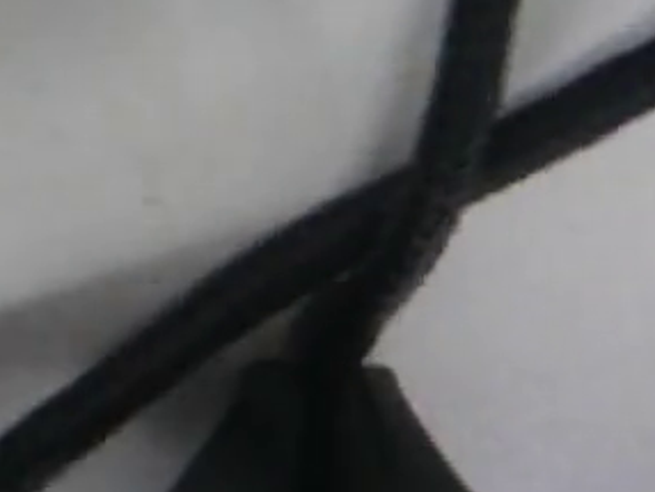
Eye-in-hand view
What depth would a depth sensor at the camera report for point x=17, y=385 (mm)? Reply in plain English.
Depth: 113 mm.

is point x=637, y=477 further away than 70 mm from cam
yes

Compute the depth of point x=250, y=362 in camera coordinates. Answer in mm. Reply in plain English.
That's 117 mm.

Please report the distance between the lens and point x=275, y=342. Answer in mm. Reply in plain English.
It's roughly 118 mm from the lens.

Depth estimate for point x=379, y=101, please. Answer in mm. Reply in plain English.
About 111 mm.

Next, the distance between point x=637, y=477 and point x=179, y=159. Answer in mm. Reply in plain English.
Estimated: 69 mm.

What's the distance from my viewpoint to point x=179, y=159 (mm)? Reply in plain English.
Around 108 mm.

